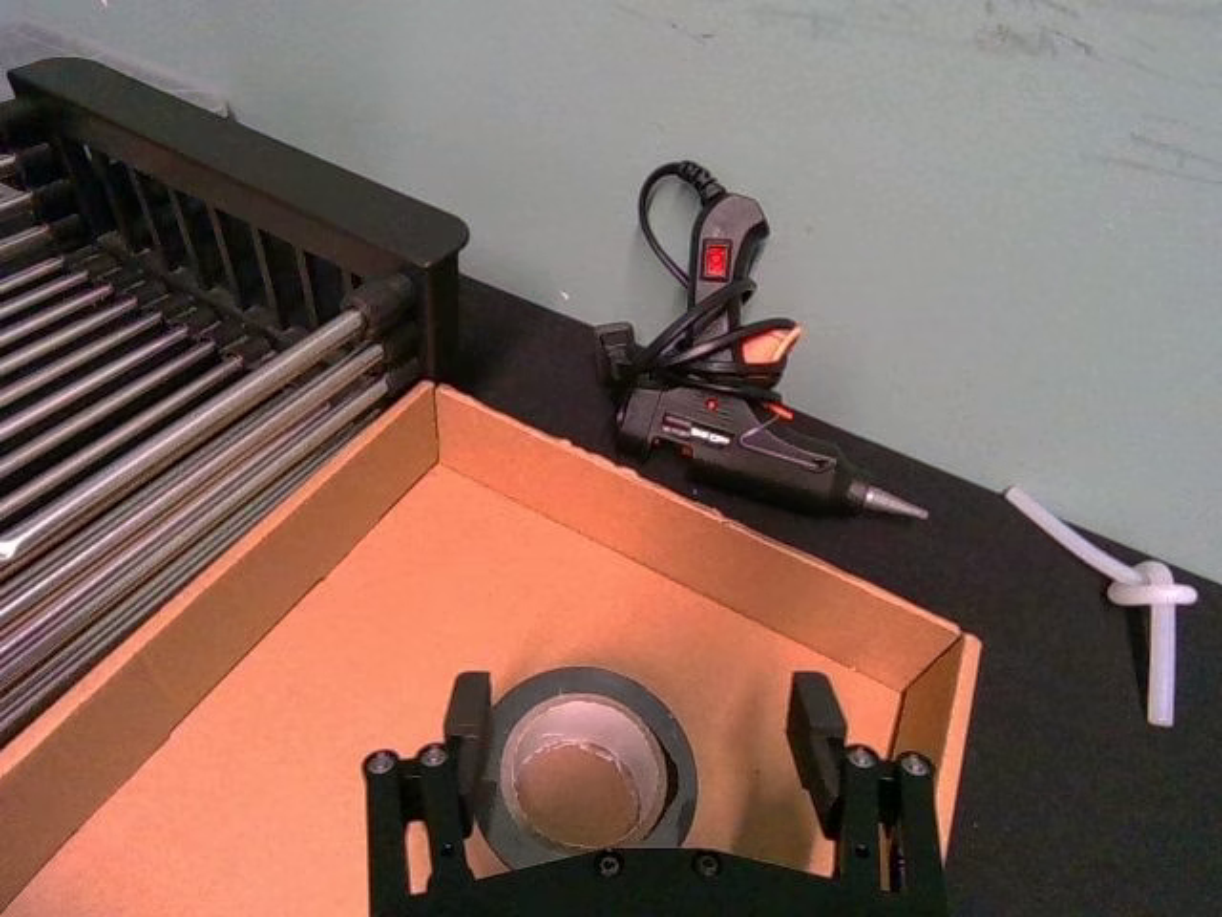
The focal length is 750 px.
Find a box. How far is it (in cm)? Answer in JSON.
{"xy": [188, 782], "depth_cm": 20.5}
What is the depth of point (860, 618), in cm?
23.9
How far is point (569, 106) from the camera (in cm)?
29.8
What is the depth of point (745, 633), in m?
0.260
